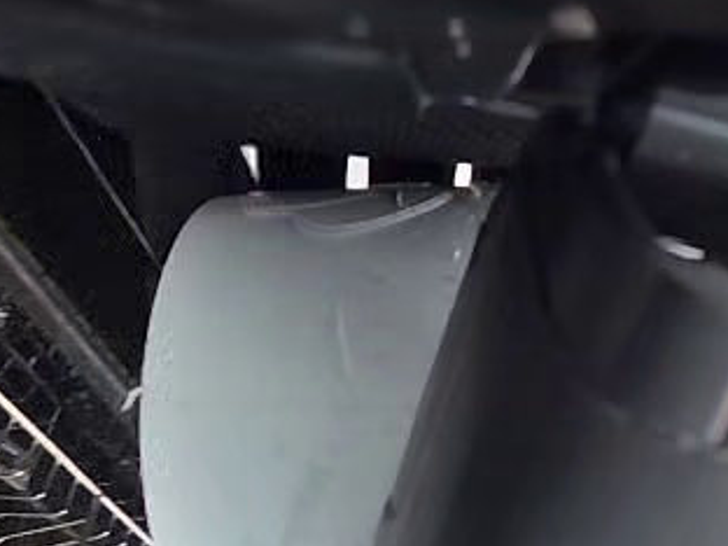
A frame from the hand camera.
**What is the direct line distance between the point at (x=38, y=542) and the point at (x=397, y=500)? I need it in m.**
0.383m.

**How much distance separates the camera from the point at (x=589, y=194)? I need it in m.**
0.054m.

**Can you tell how far the point at (x=269, y=376) is from the camera? I need it in m.**
0.096m.

**How far off is the point at (x=306, y=108) from whoever took this picture? I need it in m.**
0.069m.

**At what distance from the camera does the point at (x=166, y=369) appear? I need it in m.**
0.097m.

**What depth does the camera see the point at (x=169, y=353) at? I need it in m.**
0.098m.

